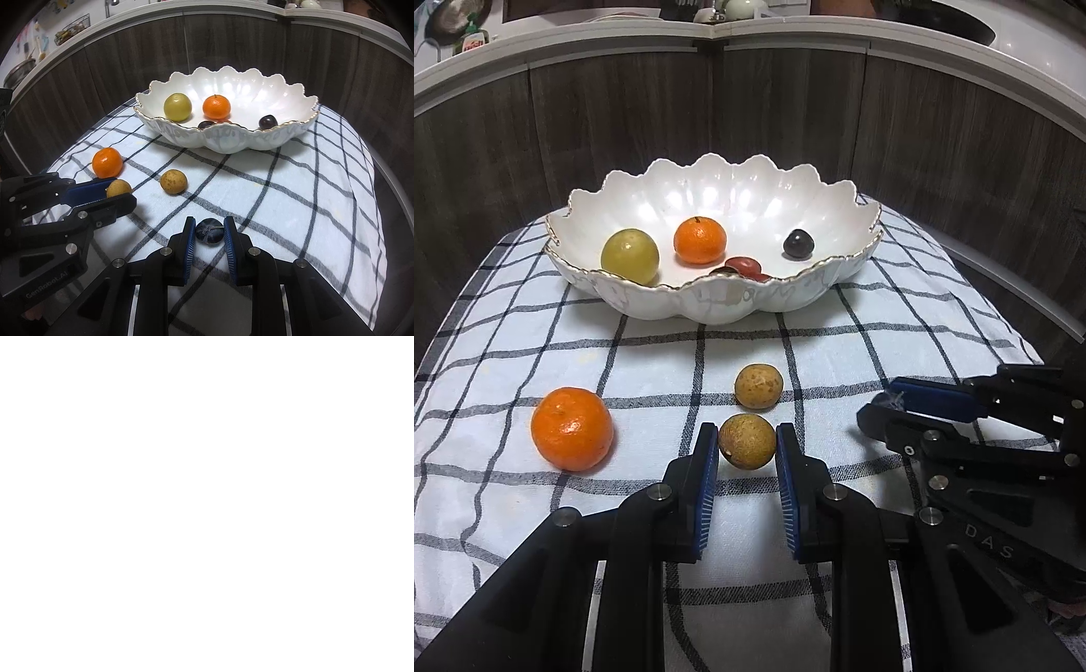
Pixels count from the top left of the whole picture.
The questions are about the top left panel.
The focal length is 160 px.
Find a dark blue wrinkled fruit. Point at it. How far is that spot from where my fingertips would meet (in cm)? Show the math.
Where the fingertips would meet: pixel (210, 222), depth ~ 12.9 cm
Dark blue wrinkled fruit: pixel (209, 230), depth ~ 11.4 cm
Ahead = object depth - fingertip depth = 11.4 - 12.9 = -1.5 cm
Right of the fingertips ~ -0.1 cm
Down from the fingertips ~ 0.2 cm
Straight-line distance = sqrt(ahead**2 + right**2 + down**2) = sqrt((-1.5)**2 + (-0.1)**2 + 0.2**2) = 1.5 cm
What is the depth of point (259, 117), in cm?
25.4
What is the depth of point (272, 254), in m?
0.116
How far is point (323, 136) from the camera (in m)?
0.219
